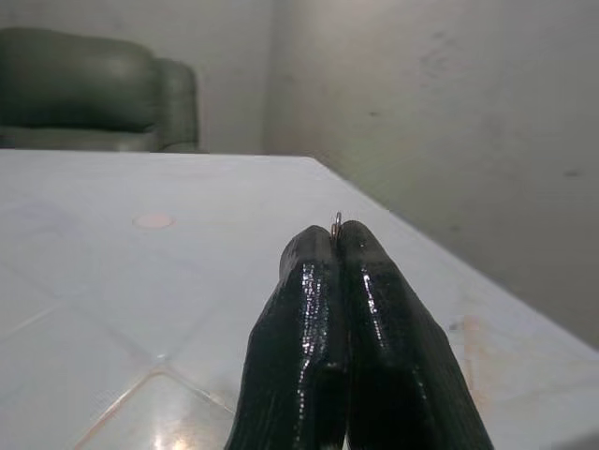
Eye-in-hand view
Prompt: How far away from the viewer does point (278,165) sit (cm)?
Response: 87.1 cm

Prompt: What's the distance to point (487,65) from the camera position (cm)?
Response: 78.1 cm

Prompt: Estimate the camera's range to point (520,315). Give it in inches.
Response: 15.0 in

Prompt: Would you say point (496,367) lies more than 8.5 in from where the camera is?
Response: yep

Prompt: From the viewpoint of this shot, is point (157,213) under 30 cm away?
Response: nope

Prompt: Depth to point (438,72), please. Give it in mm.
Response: 851 mm

